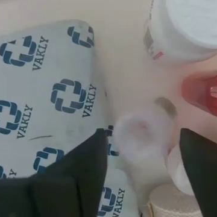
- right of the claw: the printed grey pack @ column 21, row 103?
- No.
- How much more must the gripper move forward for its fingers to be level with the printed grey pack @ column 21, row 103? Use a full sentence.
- Along where the gripper points, the separation between its tips and the printed grey pack @ column 21, row 103 is 3.6 centimeters.
